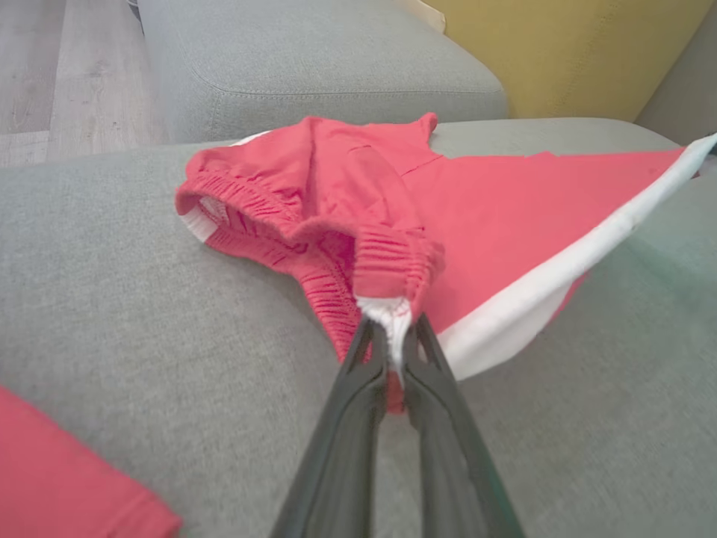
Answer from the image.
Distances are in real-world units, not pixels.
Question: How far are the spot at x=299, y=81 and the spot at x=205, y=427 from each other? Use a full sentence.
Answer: Measured in 3D, the distance from the spot at x=299, y=81 to the spot at x=205, y=427 is 18.9 in.

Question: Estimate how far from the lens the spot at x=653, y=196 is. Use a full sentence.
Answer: In camera coordinates, the spot at x=653, y=196 has a depth of 6.3 in.

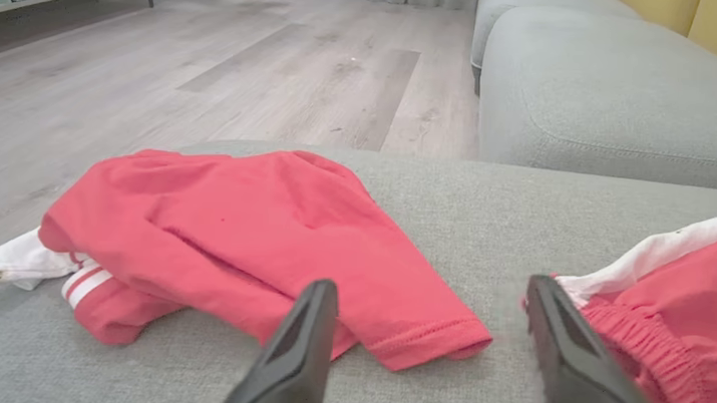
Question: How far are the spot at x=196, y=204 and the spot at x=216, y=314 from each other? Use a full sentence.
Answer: Measured in 3D, the distance from the spot at x=196, y=204 to the spot at x=216, y=314 is 3.4 in.

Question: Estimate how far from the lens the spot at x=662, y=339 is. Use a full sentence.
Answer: In camera coordinates, the spot at x=662, y=339 has a depth of 6.8 in.

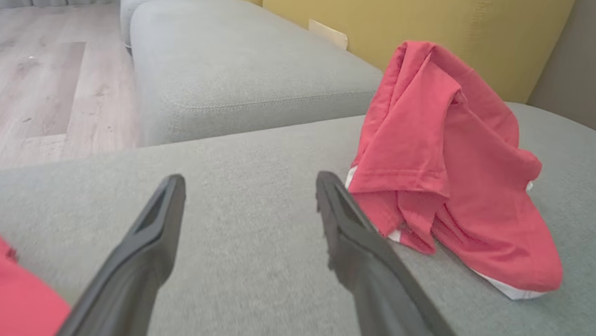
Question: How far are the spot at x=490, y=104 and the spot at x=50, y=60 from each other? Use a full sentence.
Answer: Measured in 3D, the distance from the spot at x=490, y=104 to the spot at x=50, y=60 is 81.3 in.

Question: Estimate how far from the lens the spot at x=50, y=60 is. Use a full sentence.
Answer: In camera coordinates, the spot at x=50, y=60 has a depth of 64.1 in.

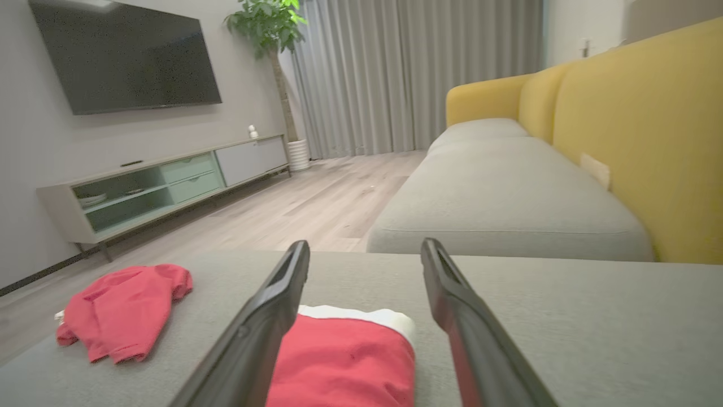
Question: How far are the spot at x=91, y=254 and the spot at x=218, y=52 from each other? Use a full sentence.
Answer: Measured in 3D, the distance from the spot at x=91, y=254 to the spot at x=218, y=52 is 87.0 in.

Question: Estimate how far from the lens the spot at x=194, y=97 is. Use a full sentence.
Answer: In camera coordinates, the spot at x=194, y=97 has a depth of 96.2 in.

